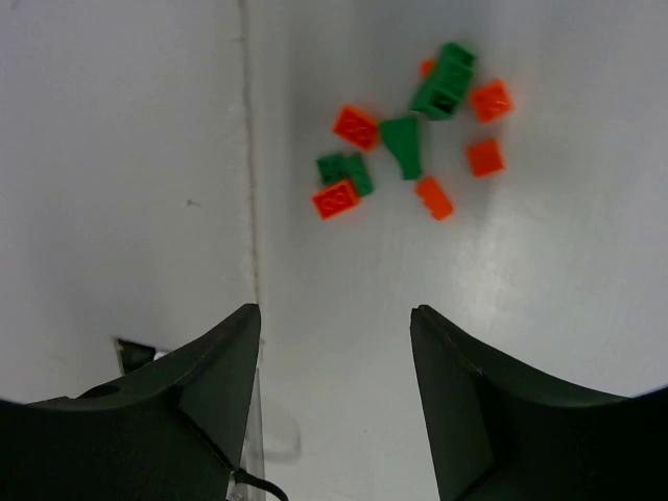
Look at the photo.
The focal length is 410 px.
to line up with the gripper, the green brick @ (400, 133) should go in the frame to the left.
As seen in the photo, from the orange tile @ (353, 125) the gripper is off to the left.
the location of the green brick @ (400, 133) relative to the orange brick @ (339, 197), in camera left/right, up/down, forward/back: 3.1 centimeters to the right, 3.0 centimeters up and 2.5 centimeters back
